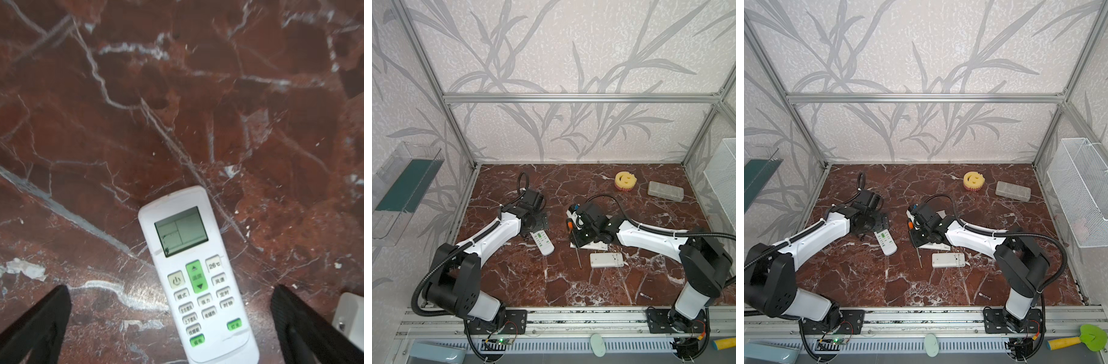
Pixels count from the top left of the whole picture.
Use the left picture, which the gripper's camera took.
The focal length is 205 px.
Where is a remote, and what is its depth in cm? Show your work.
Position in the image: (195, 270)
Edges: (165, 294), (232, 272)
Size in pixels = √((232 − 165)² + (294 − 272)²) = 71 px
Real size ≈ 5.4 cm
Distance = focal length × real size ÷ size in pixels = 205 × 5.4 ÷ 71 = 15.6 cm
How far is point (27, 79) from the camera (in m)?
0.16
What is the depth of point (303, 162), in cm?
17.4
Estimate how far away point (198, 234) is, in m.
0.16
